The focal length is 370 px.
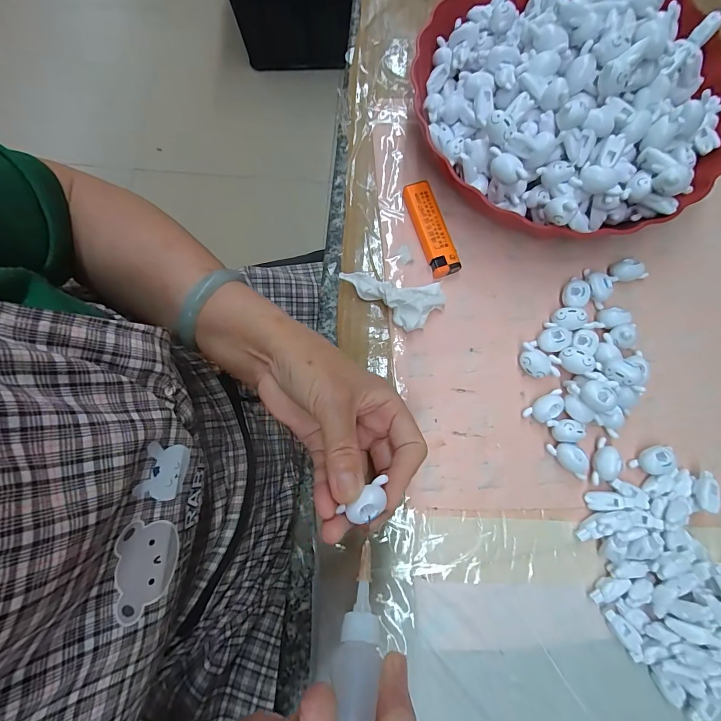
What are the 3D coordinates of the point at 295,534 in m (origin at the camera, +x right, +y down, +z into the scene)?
(-0.049, 0.130, 0.274)

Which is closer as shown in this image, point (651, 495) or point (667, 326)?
point (651, 495)

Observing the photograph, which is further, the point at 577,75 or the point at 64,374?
the point at 577,75

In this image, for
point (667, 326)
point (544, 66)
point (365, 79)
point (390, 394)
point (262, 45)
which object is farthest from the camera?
point (262, 45)

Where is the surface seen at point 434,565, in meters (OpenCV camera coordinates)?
(0.052, 0.144, 0.259)

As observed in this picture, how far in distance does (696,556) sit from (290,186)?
4.234 feet

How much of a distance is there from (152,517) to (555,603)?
0.893 ft

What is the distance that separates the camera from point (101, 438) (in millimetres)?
176

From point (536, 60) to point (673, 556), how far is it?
357mm

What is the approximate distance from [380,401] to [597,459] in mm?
172

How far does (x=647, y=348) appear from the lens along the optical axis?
0.955ft

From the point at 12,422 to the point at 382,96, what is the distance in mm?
362

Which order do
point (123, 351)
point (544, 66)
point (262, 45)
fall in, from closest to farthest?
point (123, 351) → point (544, 66) → point (262, 45)

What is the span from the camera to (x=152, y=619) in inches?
8.16

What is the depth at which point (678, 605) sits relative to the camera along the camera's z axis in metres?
0.24

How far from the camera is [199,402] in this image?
1.046 ft

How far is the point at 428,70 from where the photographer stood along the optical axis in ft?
1.03

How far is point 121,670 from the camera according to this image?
19.2 cm

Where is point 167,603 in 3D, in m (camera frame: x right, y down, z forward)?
(-0.114, 0.144, 0.218)

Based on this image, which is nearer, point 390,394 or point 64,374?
point 64,374

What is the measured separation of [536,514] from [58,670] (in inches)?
11.21

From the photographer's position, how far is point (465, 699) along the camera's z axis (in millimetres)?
248

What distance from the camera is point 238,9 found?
114.4 centimetres
